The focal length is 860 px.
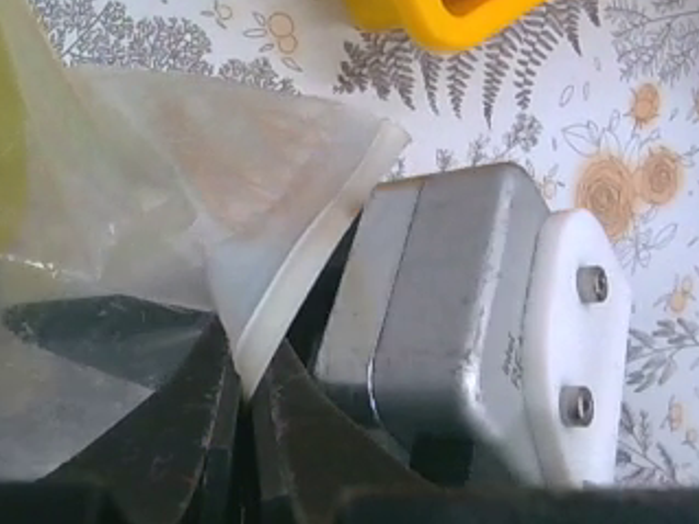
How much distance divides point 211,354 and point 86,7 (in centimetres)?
21.4

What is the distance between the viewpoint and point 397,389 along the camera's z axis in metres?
0.108

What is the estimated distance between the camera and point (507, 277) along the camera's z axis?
0.367ft

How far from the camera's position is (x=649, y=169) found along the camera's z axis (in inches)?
17.99

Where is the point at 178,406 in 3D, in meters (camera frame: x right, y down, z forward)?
(-0.020, 0.017, 0.100)

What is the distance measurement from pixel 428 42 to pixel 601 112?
163 mm

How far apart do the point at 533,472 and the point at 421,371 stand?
0.060 ft

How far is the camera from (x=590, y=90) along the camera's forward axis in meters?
0.430

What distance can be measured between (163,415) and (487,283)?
0.141 feet

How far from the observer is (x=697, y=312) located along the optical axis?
0.486m

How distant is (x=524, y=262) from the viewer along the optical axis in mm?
116

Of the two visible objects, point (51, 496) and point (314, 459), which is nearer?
point (51, 496)

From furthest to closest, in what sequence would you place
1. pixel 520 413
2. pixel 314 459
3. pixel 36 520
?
1. pixel 520 413
2. pixel 314 459
3. pixel 36 520

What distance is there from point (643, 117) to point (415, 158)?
14.5cm

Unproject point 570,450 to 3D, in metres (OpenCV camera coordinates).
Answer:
(0.027, 0.023, 0.111)

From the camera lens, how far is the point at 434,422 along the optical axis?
106 mm

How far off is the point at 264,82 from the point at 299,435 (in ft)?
0.848

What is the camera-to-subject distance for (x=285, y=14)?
1.106 ft

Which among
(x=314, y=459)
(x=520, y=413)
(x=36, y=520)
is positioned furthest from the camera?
(x=520, y=413)

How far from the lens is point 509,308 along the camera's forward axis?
0.364ft

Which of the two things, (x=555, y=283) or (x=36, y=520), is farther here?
(x=555, y=283)

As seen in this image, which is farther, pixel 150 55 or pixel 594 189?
pixel 594 189

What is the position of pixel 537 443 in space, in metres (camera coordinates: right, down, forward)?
(0.023, 0.022, 0.109)
